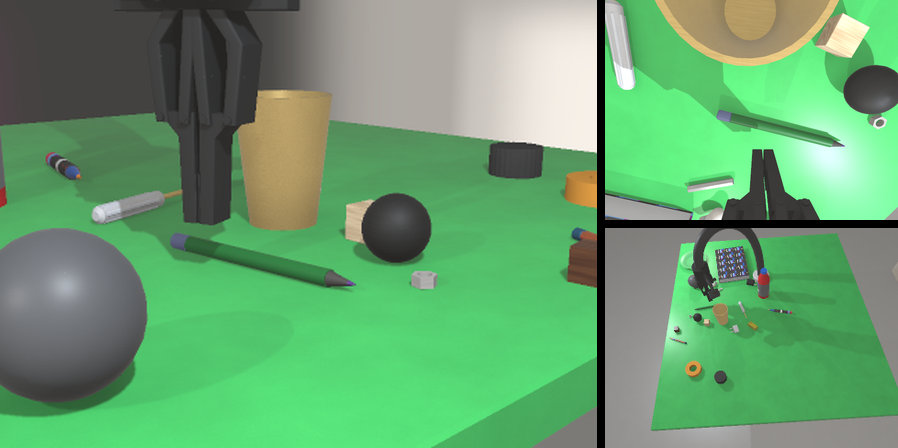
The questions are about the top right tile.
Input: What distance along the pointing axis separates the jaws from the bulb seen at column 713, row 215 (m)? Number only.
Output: 0.02
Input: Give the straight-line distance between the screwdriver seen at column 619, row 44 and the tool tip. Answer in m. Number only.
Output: 0.16
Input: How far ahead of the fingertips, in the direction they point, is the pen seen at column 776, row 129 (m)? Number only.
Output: 0.02
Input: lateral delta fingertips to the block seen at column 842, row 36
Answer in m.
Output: 0.06 to the right
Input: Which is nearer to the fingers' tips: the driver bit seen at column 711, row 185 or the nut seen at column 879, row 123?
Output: driver bit
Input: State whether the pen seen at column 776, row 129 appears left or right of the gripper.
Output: right
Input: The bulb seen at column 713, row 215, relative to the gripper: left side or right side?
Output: left
